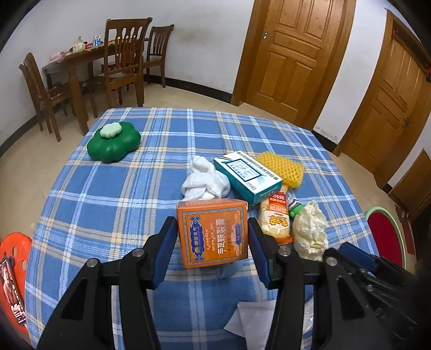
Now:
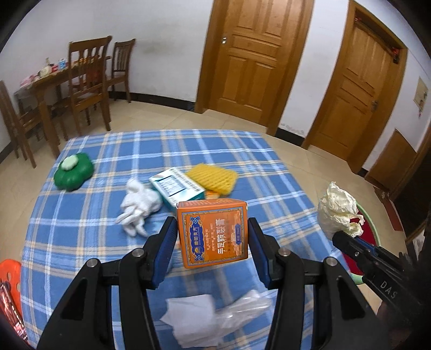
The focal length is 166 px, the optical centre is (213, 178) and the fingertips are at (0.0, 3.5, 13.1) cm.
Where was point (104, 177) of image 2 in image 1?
[152, 151]
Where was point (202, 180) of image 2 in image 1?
[274, 169]
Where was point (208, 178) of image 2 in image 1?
[278, 167]
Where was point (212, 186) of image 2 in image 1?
[283, 177]
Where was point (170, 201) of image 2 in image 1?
[246, 187]
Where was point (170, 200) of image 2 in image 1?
[246, 185]
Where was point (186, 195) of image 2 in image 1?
[264, 182]
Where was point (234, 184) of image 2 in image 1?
[302, 177]
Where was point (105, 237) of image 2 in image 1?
[154, 223]
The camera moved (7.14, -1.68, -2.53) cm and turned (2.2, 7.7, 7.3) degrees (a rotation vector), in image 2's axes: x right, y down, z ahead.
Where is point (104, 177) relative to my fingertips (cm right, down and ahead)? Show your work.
Same point in image 1: (152, 151)
Lens distortion: too large to triangulate
Depth ≈ 26.4 cm
Right of the camera ≈ -20.7 cm
Down from the camera ≈ -0.2 cm
Offset = (right, down, depth) - fingertips = (-20.7, -0.2, 26.4) - (0.0, 3.5, 13.1) = (-20.7, -3.7, 13.3) cm
Between the fingers? no
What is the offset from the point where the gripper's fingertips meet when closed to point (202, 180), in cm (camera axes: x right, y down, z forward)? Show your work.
Same point in image 1: (274, 169)
Lens distortion: small
Without the rotation = (274, 169) rotated by (-2.2, -7.7, -7.3) degrees = (249, 170)
Disparity in x = 249 - 202 = 47 px
Pixels from centre = 249 - 213 = 36 px
Depth = (focal length × move right - pixels from centre × move ahead) / disparity = (166 × 7.14 - 36 × (-2.53)) / 47 = (1185.24 - (-91.08)) / 47 = 1276.32 / 47 = 27.2 cm
Right of the camera = (x - centre x) × depth / focal length = (202 - 213) × 27.2 / 166 = -1.8 cm
Down from the camera = (y - centre y) × depth / focal length = (180 - 178) × 27.2 / 166 = 0.3 cm
Offset = (right, down, depth) - fingertips = (-1.8, 0.3, 27.2) - (0.0, 3.5, 13.1) = (-1.8, -3.2, 14.1) cm
Between the fingers? no
